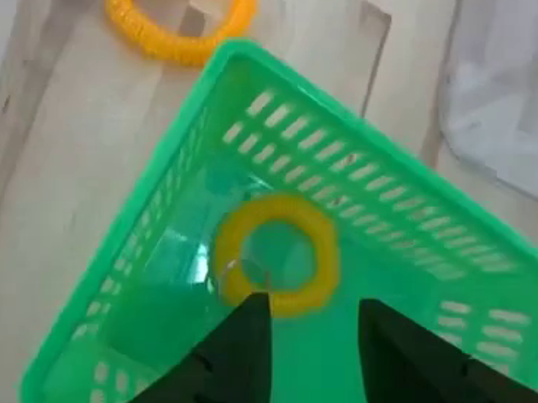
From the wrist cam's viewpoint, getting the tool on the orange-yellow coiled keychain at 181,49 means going up.
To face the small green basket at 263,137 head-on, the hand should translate 0.6 inches left and 1.2 inches up.
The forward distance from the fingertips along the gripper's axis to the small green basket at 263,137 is 3.0 inches.
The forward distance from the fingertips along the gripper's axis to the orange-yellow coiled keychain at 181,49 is 3.6 inches.
